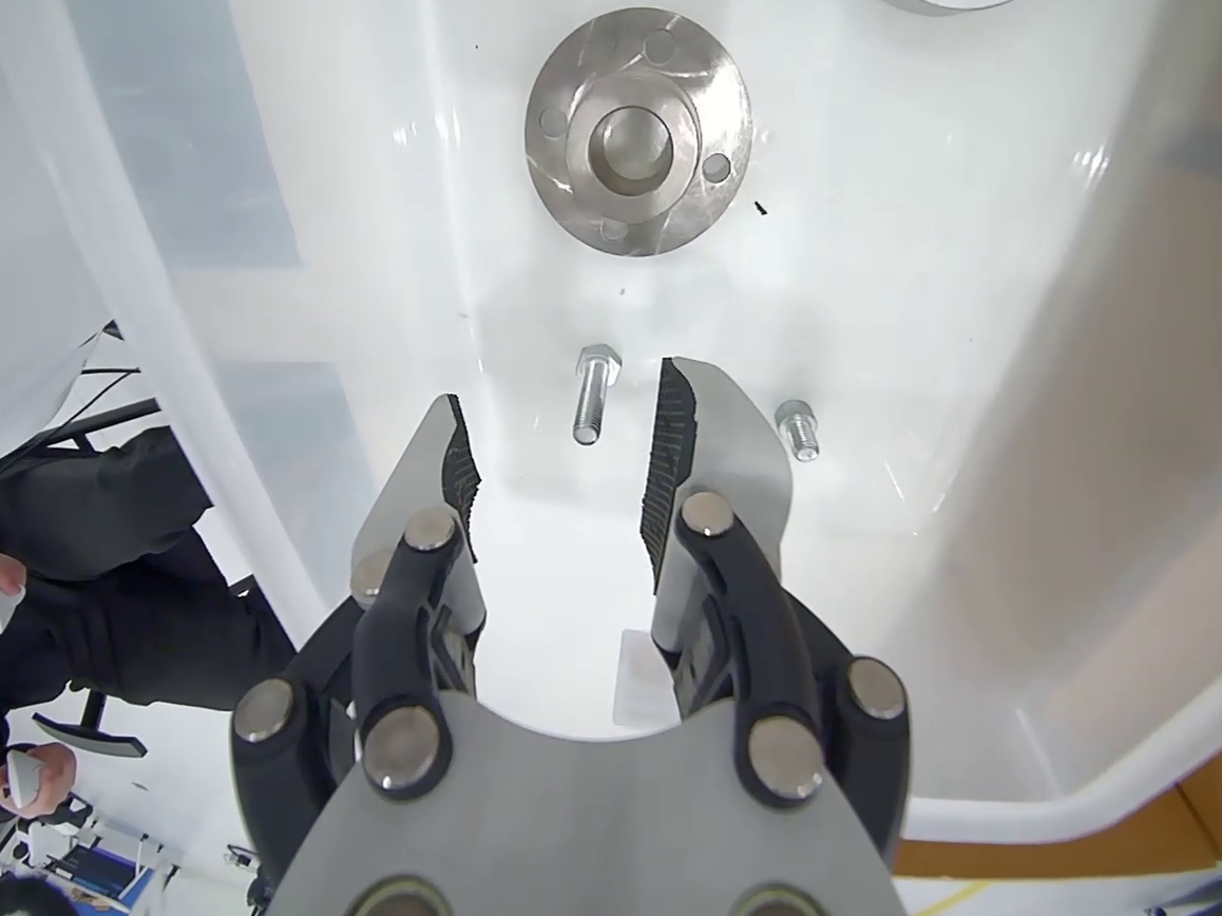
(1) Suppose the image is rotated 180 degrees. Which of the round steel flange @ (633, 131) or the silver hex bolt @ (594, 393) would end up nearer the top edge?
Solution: The silver hex bolt.
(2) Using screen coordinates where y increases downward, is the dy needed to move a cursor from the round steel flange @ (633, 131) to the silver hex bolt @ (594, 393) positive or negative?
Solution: Positive.
